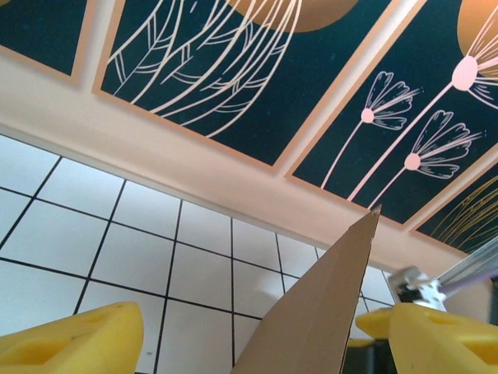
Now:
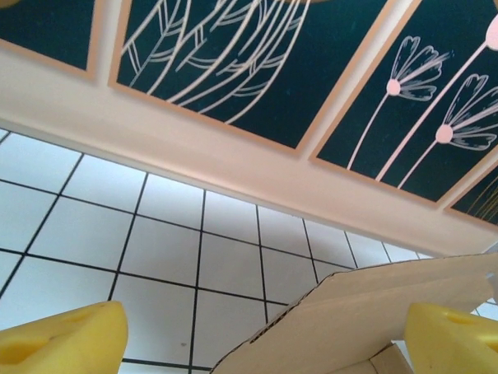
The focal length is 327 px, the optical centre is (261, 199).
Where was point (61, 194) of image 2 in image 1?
[35, 197]
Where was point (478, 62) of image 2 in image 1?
[445, 99]
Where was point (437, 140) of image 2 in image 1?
[405, 167]
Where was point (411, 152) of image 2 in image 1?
[381, 176]
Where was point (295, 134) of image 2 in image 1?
[273, 152]
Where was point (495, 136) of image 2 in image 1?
[457, 167]
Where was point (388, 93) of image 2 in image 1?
[363, 120]
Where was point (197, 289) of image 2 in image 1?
[167, 299]
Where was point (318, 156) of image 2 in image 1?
[293, 174]
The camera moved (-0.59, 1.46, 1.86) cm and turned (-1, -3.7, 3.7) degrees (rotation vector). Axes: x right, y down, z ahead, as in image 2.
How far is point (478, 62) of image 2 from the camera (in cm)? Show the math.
In image 1: (445, 99)
Lens distortion: small
With the camera's turn undone = (445, 99) rotated by (1, 3.7, -3.7) degrees = (468, 76)
Shift in y = 76 - 62 = 14 px
Pixels from centre = 76 - 199 = -123 px
Depth = (focal length · move down - pixels from centre · move ahead) / shift = (327 · 1.46 - (-123) · 1.86) / 14 = (477.42 - (-228.78)) / 14 = 706.2 / 14 = 50.4 cm
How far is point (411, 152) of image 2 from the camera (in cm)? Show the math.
In image 1: (381, 176)
Lens distortion: small
With the camera's turn undone = (381, 176) rotated by (1, 3.7, -3.7) degrees = (404, 161)
Shift in y = 161 - 152 = 9 px, too small to triangulate
Depth by eye ≈ 60.4 cm
